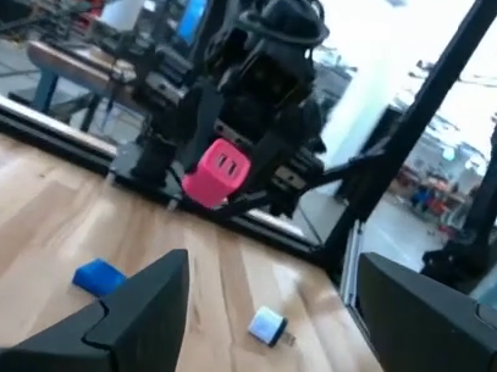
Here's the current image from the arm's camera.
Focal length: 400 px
Relative to the gripper, the blue block near (99,278) is on the left.
The arm's lateral step to align the jaws with the pink charger block near (217,177) is 23 millimeters left.
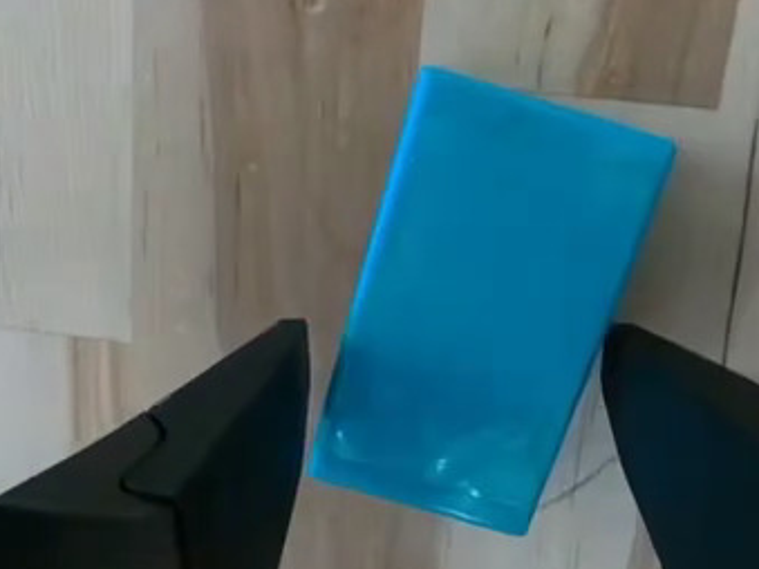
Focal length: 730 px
The arm's lateral step to align the jaws with the blue block near (527,180) is 7 millimeters right.
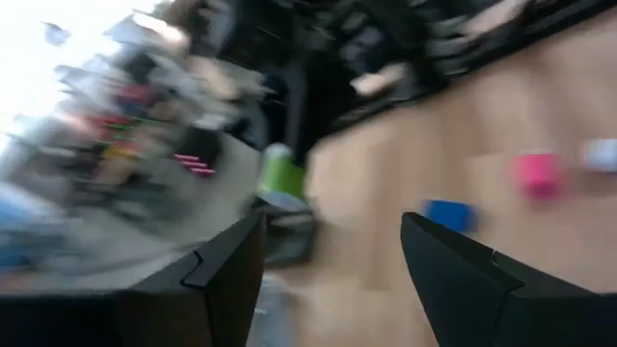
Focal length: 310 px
The arm's lateral step to align the jaws with the pink block near (538,179) is 230 millimeters right.
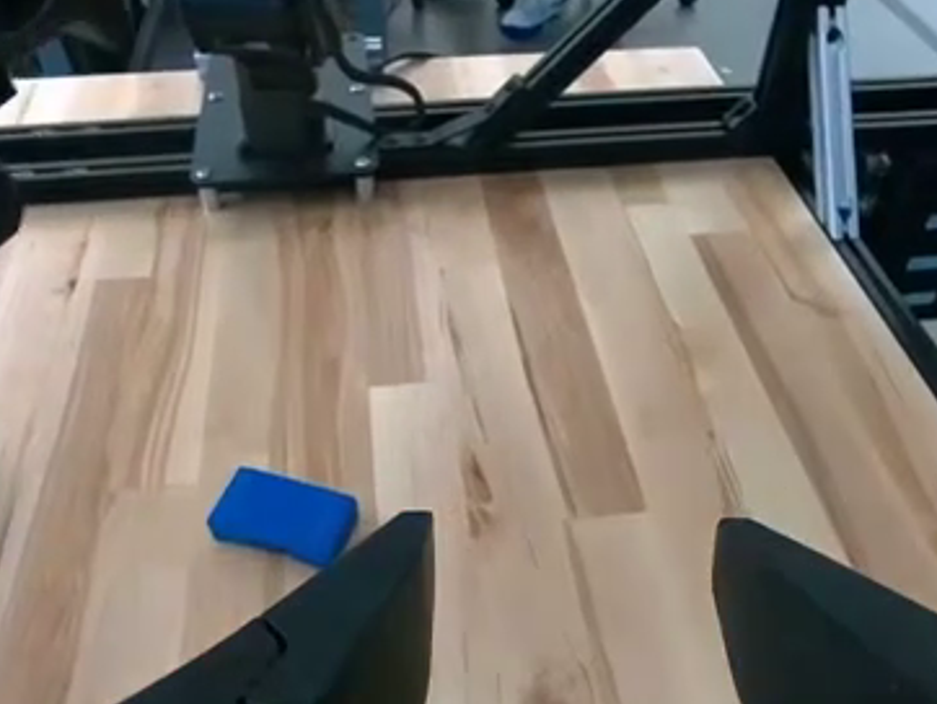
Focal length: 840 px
The arm's lateral step to align the jaws with the small blue block near (283,516) is 111 millimeters left.
